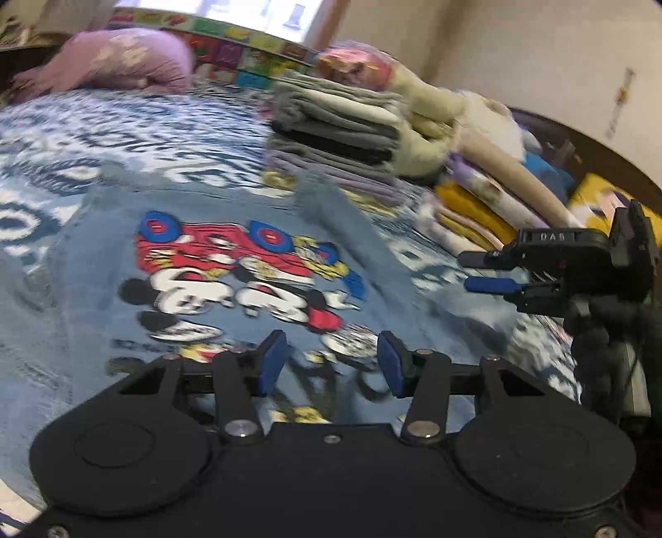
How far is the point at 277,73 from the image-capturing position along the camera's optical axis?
1.454 m

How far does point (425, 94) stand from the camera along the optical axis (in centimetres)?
81.0

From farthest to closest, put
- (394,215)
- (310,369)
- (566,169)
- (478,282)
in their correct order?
(566,169)
(394,215)
(478,282)
(310,369)

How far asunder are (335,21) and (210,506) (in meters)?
1.983

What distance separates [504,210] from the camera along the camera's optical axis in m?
0.475

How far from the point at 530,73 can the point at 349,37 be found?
104.5 centimetres

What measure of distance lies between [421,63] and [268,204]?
1928 millimetres

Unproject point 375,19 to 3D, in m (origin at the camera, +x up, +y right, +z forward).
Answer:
(1.509, 0.261, 1.418)

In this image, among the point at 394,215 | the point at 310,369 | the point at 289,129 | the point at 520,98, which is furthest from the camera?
the point at 520,98

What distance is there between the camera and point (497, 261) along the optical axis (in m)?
0.235

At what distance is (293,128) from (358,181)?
0.146 m

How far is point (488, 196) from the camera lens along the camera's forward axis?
477 millimetres

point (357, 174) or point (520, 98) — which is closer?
point (357, 174)

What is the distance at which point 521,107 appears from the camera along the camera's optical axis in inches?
45.58

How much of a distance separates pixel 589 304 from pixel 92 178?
1.720 ft

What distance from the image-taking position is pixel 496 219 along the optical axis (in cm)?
50.0

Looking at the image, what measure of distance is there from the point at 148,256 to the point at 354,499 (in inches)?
9.45

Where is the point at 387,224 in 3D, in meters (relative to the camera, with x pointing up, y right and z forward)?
(0.077, 0.098, 0.546)

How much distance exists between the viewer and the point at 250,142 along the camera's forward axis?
0.682 m

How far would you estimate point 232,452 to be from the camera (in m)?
0.051

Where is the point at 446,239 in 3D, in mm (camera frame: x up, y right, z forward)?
(51, 215, 555)

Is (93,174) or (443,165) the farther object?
(443,165)

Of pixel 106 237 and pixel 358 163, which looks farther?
pixel 358 163
